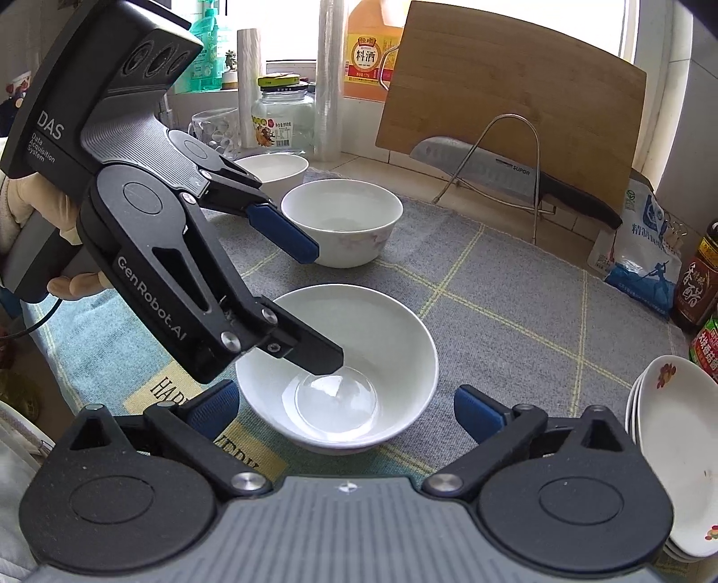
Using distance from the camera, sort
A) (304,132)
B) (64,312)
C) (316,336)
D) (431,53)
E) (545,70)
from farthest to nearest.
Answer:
(304,132) → (431,53) → (545,70) → (64,312) → (316,336)

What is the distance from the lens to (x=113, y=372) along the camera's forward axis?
0.208 metres

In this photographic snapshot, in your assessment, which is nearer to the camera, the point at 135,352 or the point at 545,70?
the point at 135,352

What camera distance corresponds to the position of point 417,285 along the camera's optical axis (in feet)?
0.985

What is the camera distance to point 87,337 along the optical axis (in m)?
0.228

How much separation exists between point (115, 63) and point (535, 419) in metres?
0.178

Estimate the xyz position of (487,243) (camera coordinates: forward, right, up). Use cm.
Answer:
(36.5, 16.6, 7.4)

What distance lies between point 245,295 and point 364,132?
51.4 centimetres

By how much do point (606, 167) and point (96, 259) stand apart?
1.639 ft

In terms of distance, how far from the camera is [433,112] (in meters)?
0.387

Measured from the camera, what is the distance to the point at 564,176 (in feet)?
1.114

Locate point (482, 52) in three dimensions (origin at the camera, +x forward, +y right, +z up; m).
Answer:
(0.324, 0.183, 0.340)

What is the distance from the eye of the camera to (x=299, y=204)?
320mm

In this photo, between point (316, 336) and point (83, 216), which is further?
point (316, 336)

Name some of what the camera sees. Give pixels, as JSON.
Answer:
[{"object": "plain white bowl", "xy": [350, 358]}, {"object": "glass jar", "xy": [283, 121]}]

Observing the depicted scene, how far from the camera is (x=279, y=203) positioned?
1.153ft

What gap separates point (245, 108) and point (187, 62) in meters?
0.472

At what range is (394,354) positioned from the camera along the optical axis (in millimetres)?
188
